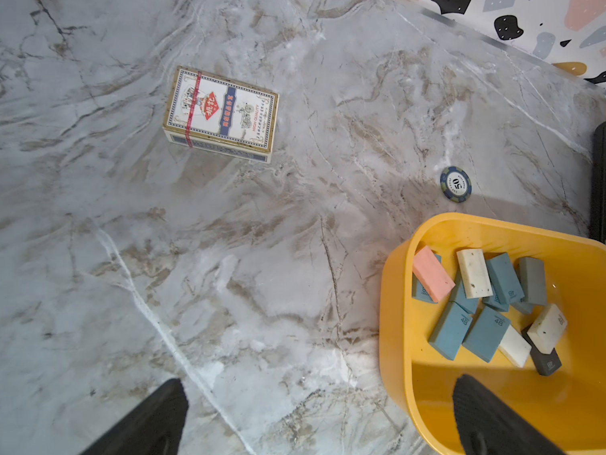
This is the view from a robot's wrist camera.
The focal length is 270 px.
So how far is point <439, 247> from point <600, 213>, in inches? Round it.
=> 10 inches.
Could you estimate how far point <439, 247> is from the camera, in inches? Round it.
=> 10 inches.
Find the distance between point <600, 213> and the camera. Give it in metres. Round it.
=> 0.31 metres.
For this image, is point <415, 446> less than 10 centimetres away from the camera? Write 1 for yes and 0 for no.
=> 0
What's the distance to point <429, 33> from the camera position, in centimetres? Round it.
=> 34 centimetres.
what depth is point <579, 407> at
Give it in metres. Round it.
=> 0.24 metres.
